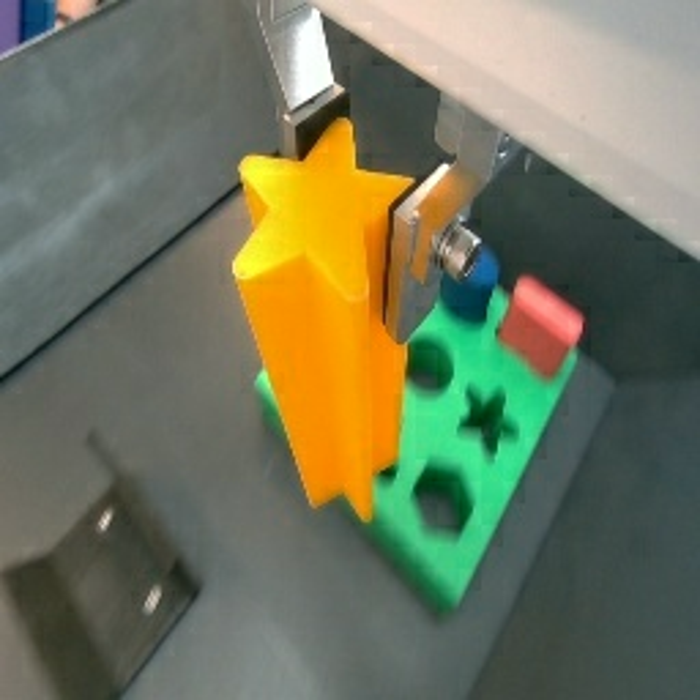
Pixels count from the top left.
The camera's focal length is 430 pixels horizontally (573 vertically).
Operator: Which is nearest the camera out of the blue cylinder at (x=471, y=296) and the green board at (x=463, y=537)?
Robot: the green board
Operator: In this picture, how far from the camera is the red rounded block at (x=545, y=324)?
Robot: 15.1 inches
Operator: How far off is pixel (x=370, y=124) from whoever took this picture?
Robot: 22.1 inches
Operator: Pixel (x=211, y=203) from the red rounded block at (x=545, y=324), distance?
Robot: 16.9 inches
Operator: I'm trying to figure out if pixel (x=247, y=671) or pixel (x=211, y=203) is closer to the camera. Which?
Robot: pixel (x=247, y=671)
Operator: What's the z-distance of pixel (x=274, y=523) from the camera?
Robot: 15.8 inches
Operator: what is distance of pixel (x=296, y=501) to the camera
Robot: 16.2 inches
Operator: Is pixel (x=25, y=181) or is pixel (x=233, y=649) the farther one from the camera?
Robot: pixel (x=25, y=181)
